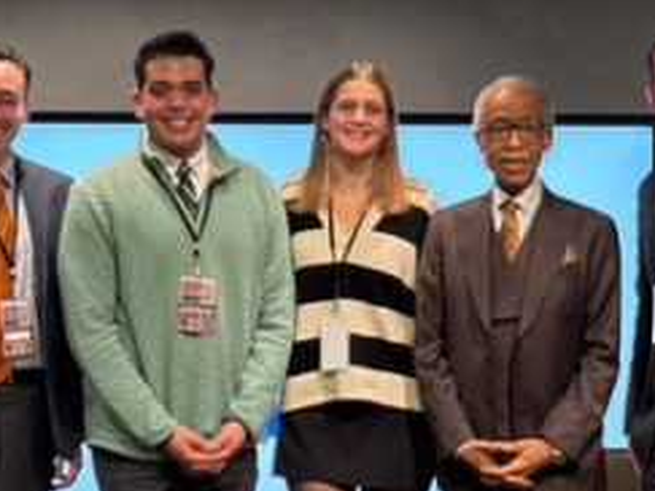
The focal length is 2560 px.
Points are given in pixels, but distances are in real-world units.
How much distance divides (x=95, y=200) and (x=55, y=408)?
1.72 ft

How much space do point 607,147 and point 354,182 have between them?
2.15 meters

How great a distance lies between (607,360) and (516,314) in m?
0.24

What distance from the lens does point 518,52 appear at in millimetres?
8159

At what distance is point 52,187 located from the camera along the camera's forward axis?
20.7ft

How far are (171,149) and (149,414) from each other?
0.64m

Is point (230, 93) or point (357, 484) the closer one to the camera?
point (357, 484)

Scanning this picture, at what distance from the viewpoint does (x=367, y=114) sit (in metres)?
6.06

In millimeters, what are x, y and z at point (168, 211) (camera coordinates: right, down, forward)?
(-376, -80, 6051)

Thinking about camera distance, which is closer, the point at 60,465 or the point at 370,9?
the point at 60,465

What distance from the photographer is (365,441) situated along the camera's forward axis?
6.10 meters

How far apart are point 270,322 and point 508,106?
0.76 metres

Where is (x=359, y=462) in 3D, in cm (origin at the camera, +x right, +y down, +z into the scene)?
(8, 51, 608)

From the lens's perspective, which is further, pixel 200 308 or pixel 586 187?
pixel 586 187

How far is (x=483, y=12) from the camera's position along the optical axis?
26.8 ft

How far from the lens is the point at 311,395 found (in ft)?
20.1

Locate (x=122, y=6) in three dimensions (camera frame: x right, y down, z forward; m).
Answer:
(-0.66, -0.76, 8.16)

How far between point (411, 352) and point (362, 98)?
2.07 feet

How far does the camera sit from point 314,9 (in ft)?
26.8

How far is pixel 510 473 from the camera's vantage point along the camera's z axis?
5.96 m

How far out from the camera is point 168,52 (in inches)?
238
